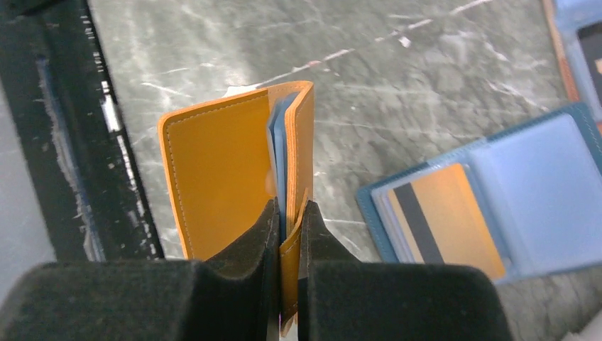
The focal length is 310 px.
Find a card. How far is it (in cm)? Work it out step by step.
Pixel: (433, 202)
Edge pixels: (409, 248), (483, 217)
Size in pixels = √((483 − 409)² + (248 − 217)²) = 80 px
Real size ≈ 5.5 cm
Depth = focal length × real size / size in pixels = 310 × 5.5 / 80 = 21.3 cm
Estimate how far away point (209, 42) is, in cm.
26.1
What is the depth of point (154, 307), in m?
0.030
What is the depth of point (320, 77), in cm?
24.2
